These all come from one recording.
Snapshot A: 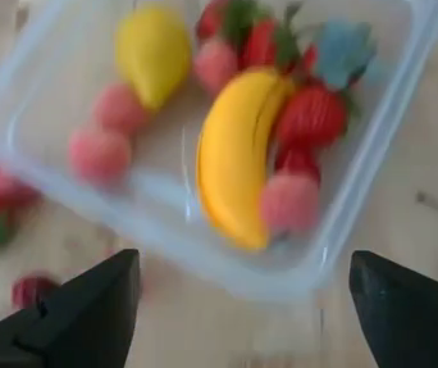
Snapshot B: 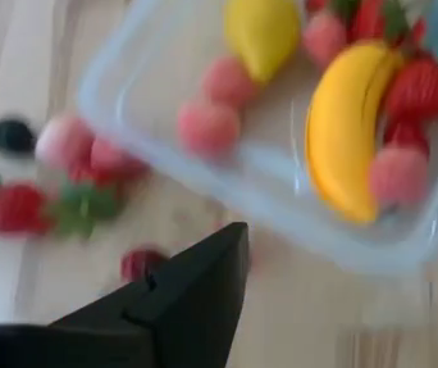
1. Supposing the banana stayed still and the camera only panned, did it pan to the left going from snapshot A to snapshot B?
Yes.
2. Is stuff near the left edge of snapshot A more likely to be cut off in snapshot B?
No.
